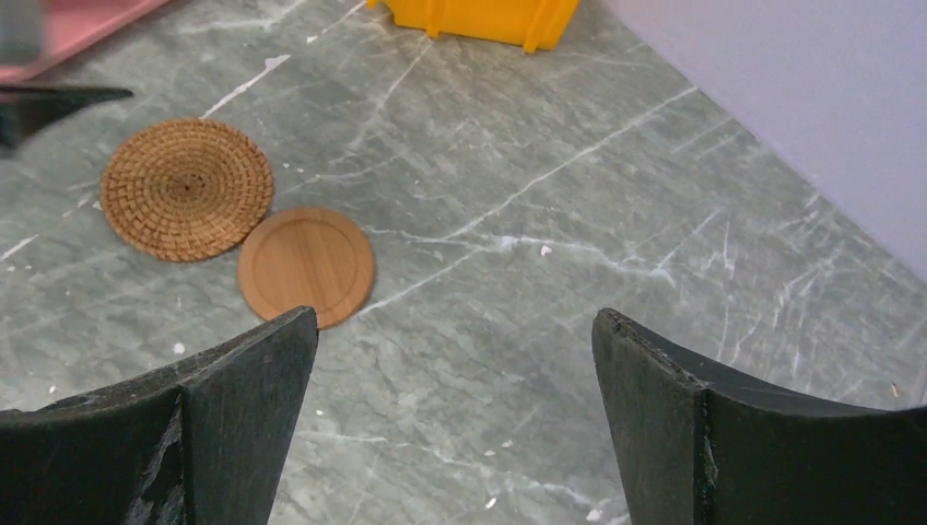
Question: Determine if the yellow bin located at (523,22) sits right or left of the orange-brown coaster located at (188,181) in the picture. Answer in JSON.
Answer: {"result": "right"}

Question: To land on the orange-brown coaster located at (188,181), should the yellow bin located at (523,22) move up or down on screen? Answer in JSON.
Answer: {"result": "down"}

